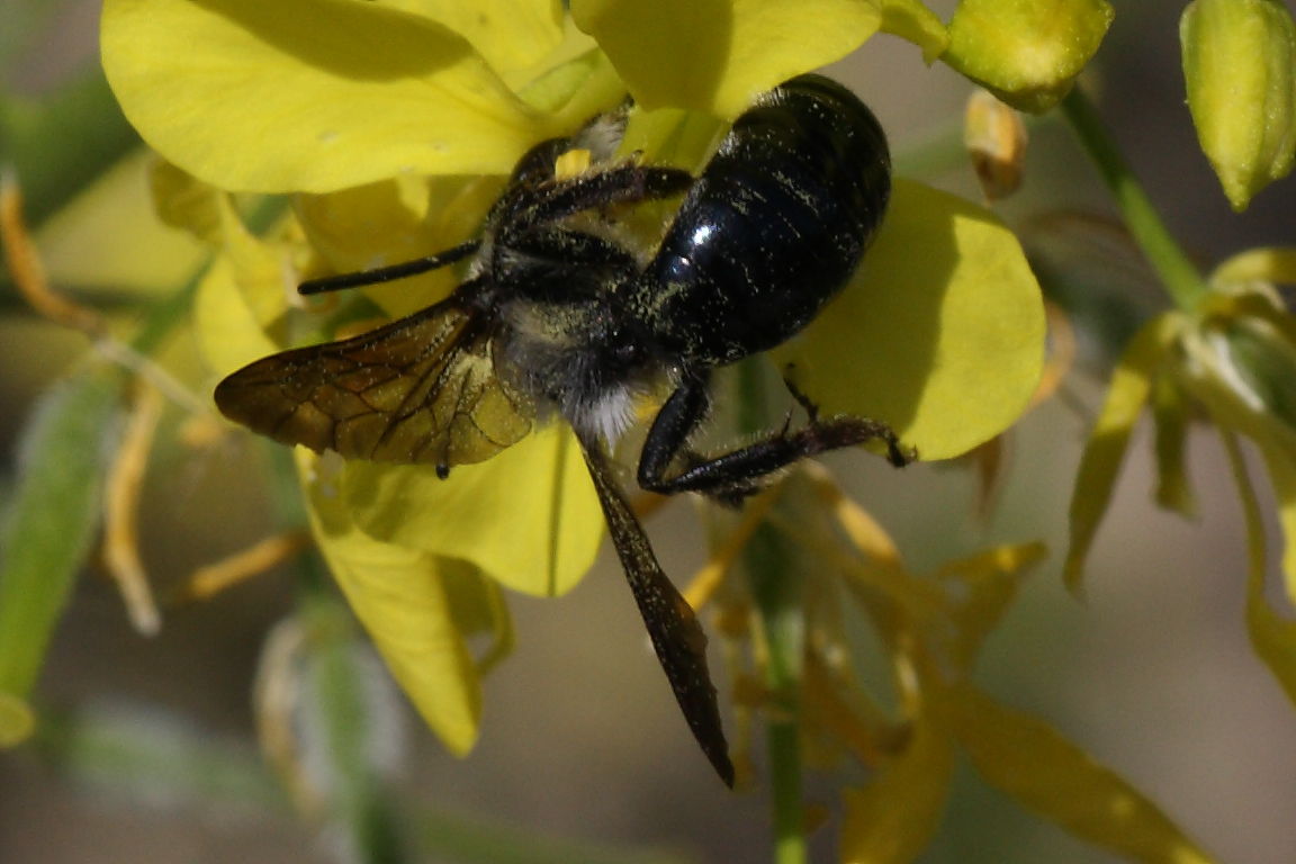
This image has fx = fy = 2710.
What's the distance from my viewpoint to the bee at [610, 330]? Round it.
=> Around 0.07 meters.
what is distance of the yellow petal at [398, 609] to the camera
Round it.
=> Around 0.08 meters.
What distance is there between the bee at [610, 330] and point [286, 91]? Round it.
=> Around 0.01 meters.
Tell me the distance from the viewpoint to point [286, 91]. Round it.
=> Around 0.07 meters.
